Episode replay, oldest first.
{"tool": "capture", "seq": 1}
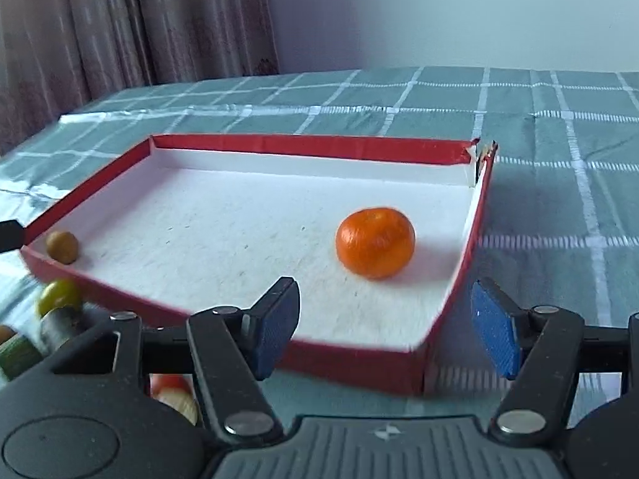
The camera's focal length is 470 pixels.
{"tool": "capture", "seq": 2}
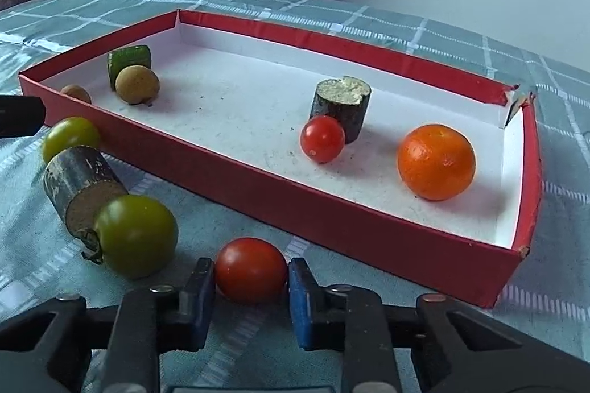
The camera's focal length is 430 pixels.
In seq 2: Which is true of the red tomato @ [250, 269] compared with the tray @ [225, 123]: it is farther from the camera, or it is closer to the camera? Closer.
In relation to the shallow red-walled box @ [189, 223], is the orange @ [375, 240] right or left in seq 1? Right.
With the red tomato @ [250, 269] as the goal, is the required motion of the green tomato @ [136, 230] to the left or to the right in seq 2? Right.
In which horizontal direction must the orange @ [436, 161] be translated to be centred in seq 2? Left.
